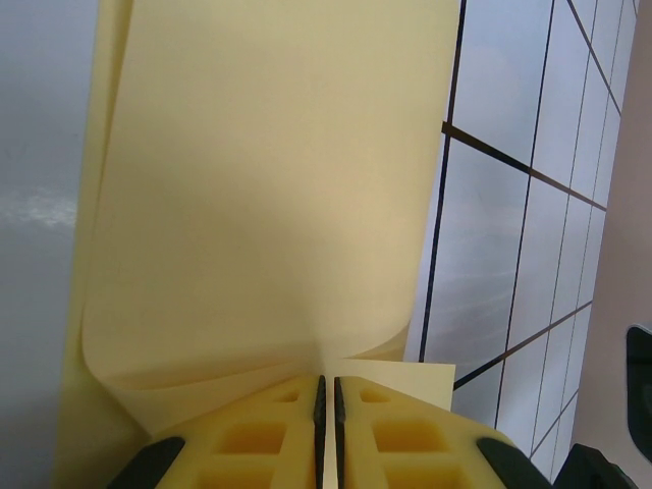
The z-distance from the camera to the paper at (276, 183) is 3.3 in.
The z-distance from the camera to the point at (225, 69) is 2.8 in.
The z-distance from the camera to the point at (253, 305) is 3.3 in.
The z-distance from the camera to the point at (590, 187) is 13.6 in.
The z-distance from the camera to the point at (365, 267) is 4.4 in.
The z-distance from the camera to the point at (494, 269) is 7.4 in.
